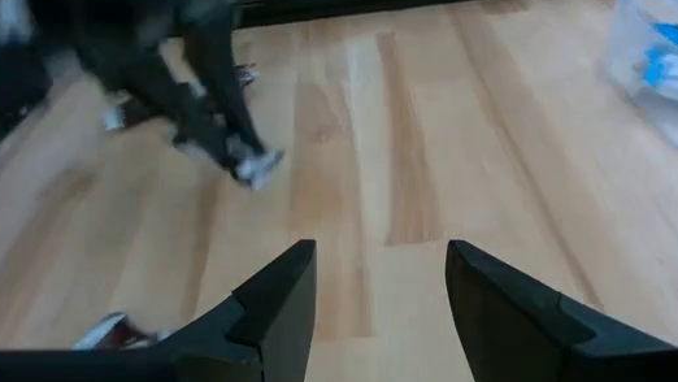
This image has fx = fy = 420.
(1) Estimate the distance between the camera and point (209,70). (in cm) Just the number.
Solution: 21.9
(2) Point (22,73) to point (209,70), how far (cm)? Just the number.
Solution: 7.8
(3) how far away is point (648,264) from point (411,26)
(in cm) Just the number.
Solution: 27.8
